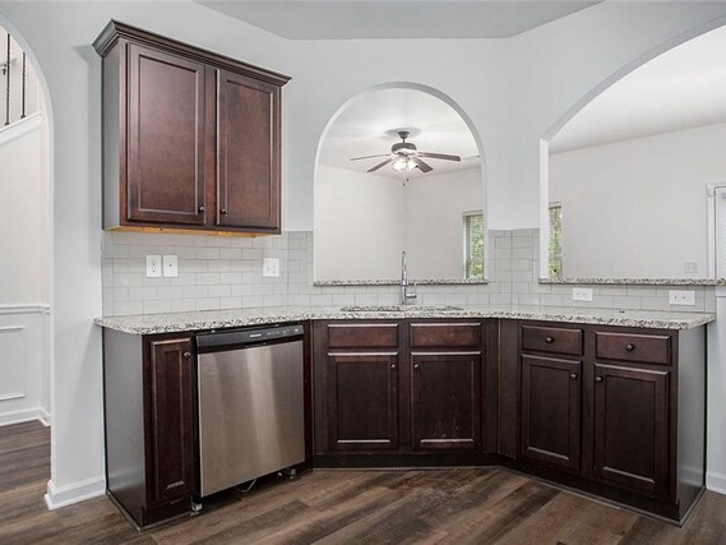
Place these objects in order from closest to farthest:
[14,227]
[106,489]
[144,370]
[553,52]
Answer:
1. [144,370]
2. [106,489]
3. [553,52]
4. [14,227]

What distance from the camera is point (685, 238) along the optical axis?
5535 mm

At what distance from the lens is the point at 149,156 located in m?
2.41

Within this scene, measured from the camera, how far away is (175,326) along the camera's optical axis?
2.21 m

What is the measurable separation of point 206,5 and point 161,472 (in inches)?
101

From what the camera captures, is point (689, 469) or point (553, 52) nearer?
point (689, 469)

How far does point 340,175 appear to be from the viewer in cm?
771

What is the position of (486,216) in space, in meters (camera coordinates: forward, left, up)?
(3.24, -0.82, 0.37)

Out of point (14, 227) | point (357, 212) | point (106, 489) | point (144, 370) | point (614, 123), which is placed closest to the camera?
point (144, 370)

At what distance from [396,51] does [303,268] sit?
1.57 m

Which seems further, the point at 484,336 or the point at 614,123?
the point at 614,123

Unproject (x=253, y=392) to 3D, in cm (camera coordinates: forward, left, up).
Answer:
(245, 55, -60)

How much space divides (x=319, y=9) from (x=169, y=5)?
2.79 ft

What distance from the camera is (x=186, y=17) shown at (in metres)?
2.87

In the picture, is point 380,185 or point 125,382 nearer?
point 125,382

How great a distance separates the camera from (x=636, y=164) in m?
5.93

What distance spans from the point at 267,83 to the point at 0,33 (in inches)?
135

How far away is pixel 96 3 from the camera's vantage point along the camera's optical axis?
8.38 feet

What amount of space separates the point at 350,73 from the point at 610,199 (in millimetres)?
4348

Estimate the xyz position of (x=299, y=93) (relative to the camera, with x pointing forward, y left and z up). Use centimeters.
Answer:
(324, 42, 118)

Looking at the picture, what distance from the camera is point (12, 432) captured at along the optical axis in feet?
11.4

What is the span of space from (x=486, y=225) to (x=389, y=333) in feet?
3.47

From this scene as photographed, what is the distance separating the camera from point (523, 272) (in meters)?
3.14
